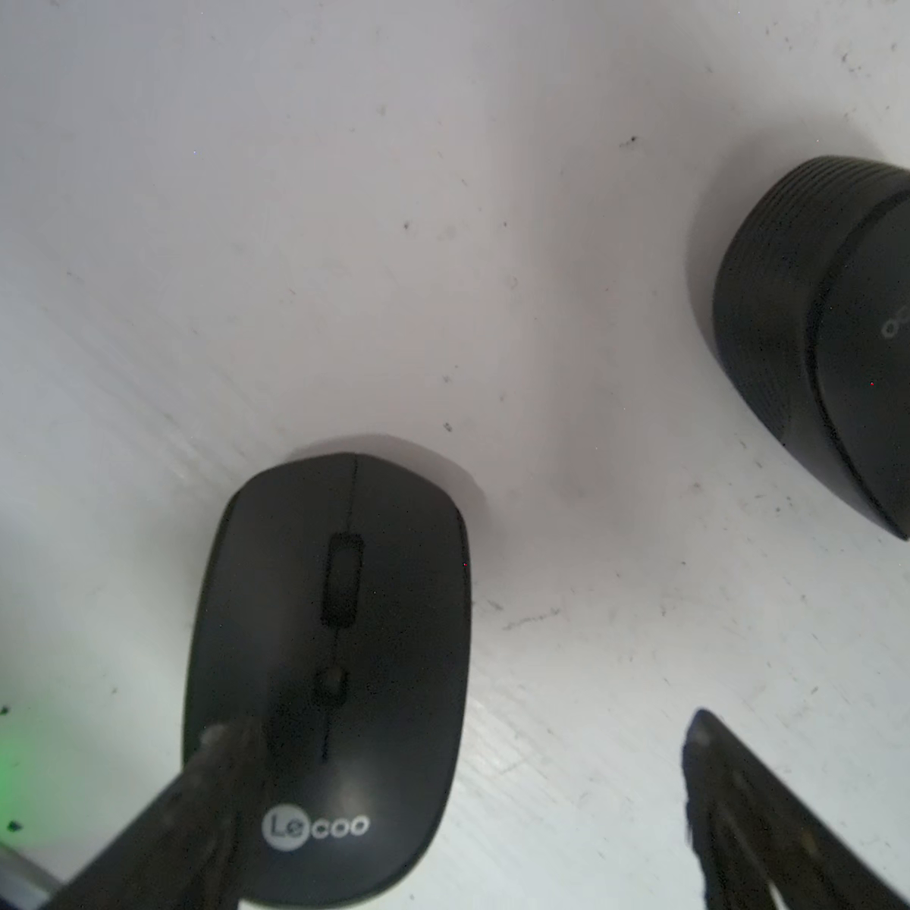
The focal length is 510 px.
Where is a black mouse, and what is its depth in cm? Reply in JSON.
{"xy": [334, 620], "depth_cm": 10.3}
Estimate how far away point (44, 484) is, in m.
0.11
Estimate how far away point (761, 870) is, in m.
0.07
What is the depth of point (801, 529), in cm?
14.6
